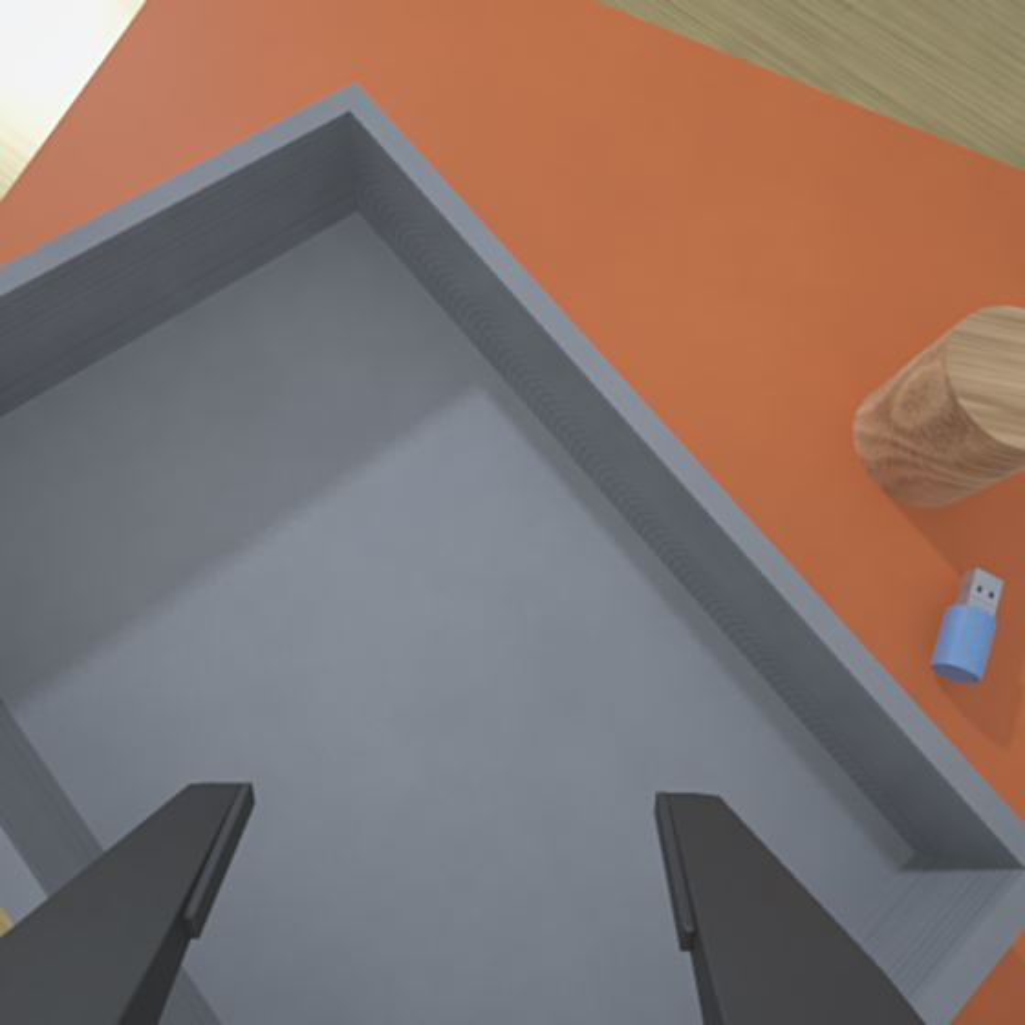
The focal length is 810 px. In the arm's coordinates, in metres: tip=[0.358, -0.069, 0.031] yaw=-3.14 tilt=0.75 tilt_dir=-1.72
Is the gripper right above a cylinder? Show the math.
Cylinder: pixel (950, 414)
Spot straight below the gripper: (436, 789)
Gap right in the image ~ 0.121 m
Gap up in the image ~ 0.091 m
Image right, in the arm's axes = (cos(yaw), sin(yaw)) = (cos(-3.14), sin(-3.14)) = (-1.000, -0.002)
Image up, in the arm's axes = (-sin(yaw), cos(yaw)) = (0.002, -1.000)
Move = gap right * image right + gap up * image up = 0.121 * (-1.000, -0.002) + 0.091 * (0.002, -1.000) = (-0.121, -0.091) m
Target = tip + move = (0.358, -0.069) + (-0.121, -0.091) = (0.237, -0.160) m
Distance to move = sqrt((-0.121)**2 + (-0.091)**2) = 0.151 m
Lined up (within 0.02 m)? 0.151 >= 0.02, so no
